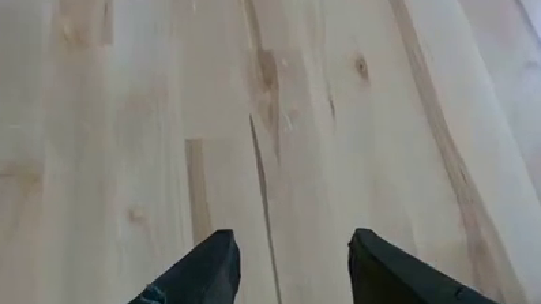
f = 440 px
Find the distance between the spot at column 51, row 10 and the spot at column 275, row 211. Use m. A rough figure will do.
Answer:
0.22 metres
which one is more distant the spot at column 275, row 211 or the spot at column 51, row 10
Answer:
the spot at column 51, row 10
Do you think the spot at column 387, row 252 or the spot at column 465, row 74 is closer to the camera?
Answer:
the spot at column 387, row 252
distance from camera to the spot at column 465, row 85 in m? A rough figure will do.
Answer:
0.32 metres
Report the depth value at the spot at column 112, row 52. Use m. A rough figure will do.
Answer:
0.31 metres
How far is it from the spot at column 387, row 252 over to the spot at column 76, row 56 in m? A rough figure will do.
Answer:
0.28 metres
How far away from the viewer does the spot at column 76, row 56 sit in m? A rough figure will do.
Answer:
0.30 metres
